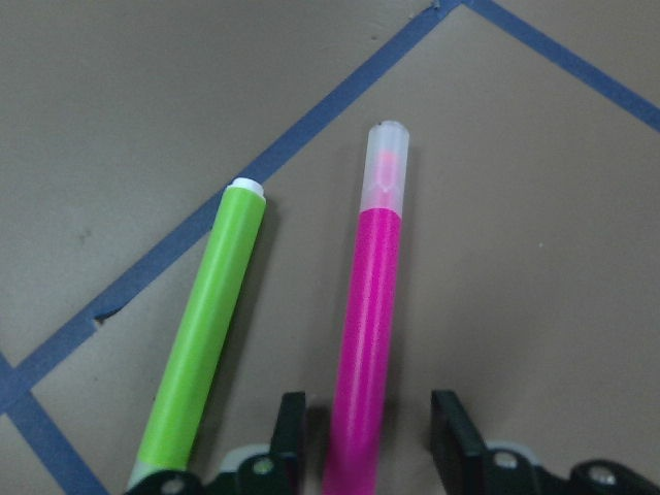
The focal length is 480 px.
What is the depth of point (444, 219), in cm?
18.0
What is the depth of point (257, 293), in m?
0.173
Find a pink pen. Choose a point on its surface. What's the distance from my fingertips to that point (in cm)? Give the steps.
Where the fingertips would meet: pixel (367, 420), depth ≈ 16.0 cm
Pink pen: pixel (352, 463), depth ≈ 14.2 cm
Ahead = object depth - fingertip depth = 14.2 - 16.0 = -1.8 cm
Right of the fingertips ≈ -0.6 cm
Down from the fingertips ≈ 0.6 cm
Distance = sqrt(ahead^2 + right^2 + down^2) = sqrt((-1.8)^2 + (-0.6)^2 + 0.6^2) = 2.0 cm
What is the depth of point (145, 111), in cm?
20.1
